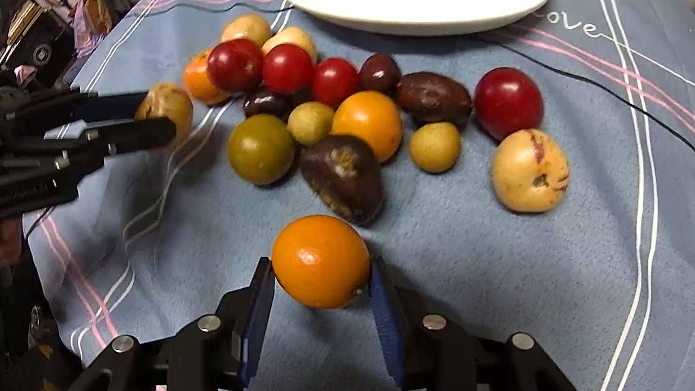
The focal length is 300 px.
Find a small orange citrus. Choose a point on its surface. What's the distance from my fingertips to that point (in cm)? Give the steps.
Where the fingertips would meet: pixel (325, 272), depth ≈ 12.9 cm
Small orange citrus: pixel (320, 261), depth ≈ 10.4 cm
Ahead = object depth − fingertip depth = 10.4 − 12.9 = -2.5 cm
Right of the fingertips ≈ -0.2 cm
Down from the fingertips ≈ -1.1 cm
Straight-line distance = √(ahead² + right² + down²) = √((-2.5)² + (-0.2)² + (-1.1)²) = 2.7 cm
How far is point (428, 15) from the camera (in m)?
0.193
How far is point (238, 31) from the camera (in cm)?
21.5
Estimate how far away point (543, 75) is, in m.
0.150
